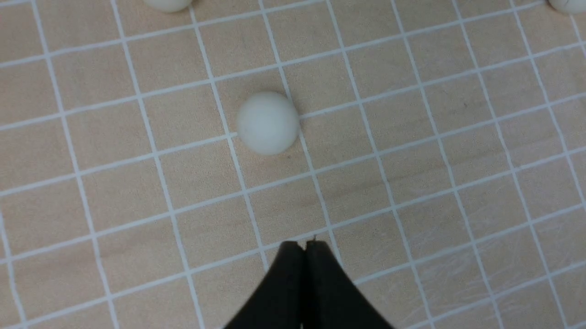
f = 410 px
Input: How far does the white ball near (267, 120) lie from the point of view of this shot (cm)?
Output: 24.7
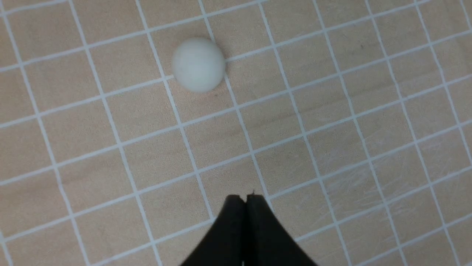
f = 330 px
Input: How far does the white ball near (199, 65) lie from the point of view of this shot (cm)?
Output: 23.4
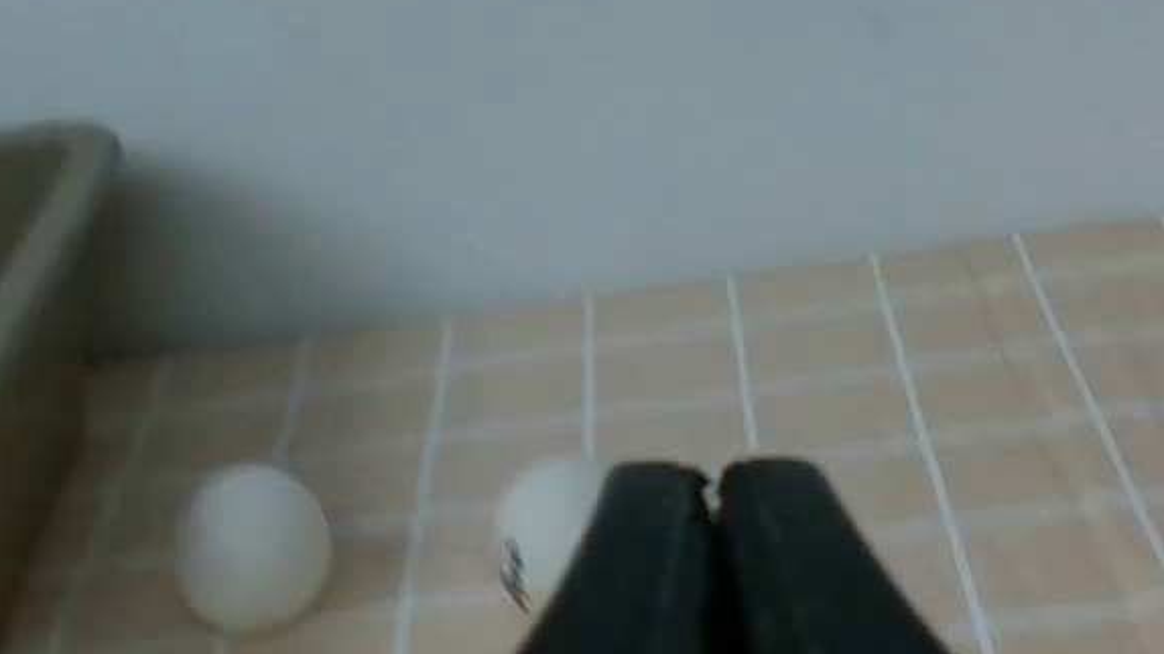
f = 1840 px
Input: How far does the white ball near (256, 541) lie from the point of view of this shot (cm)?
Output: 45.9
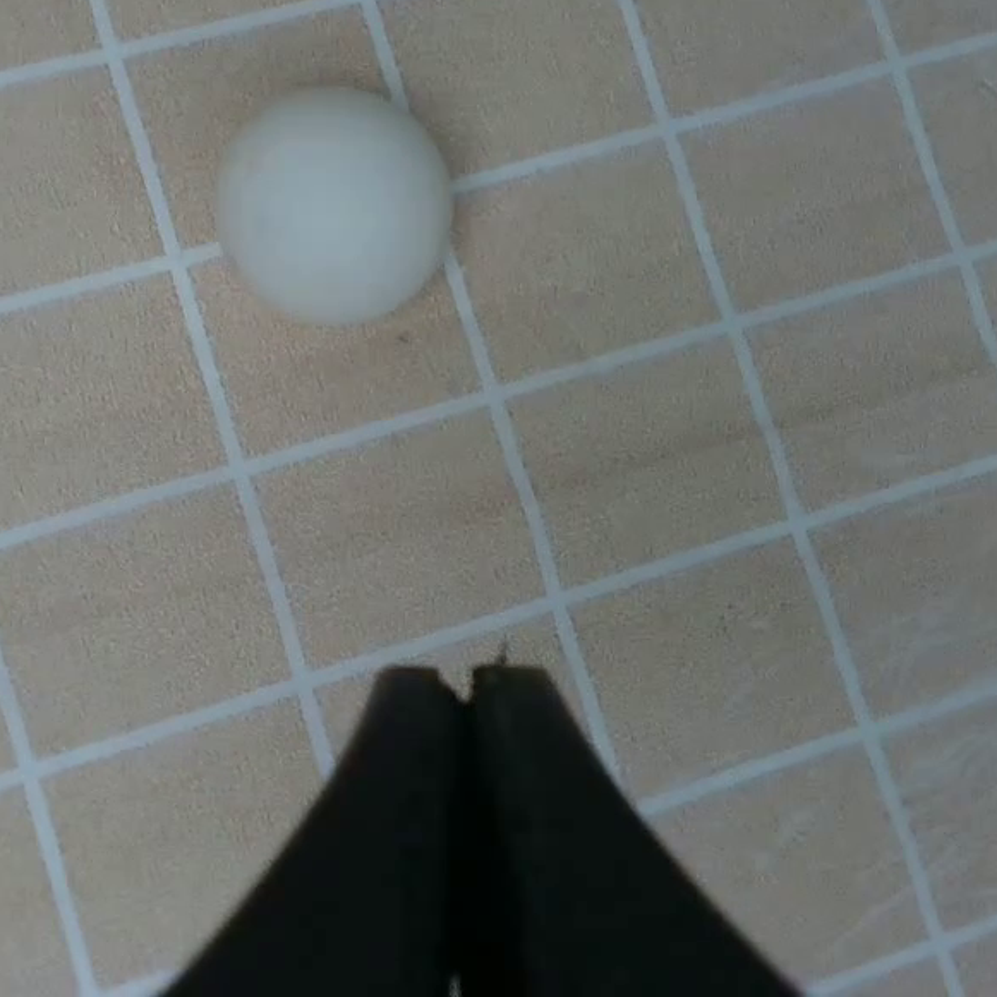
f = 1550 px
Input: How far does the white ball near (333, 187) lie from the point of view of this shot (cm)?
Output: 24.7
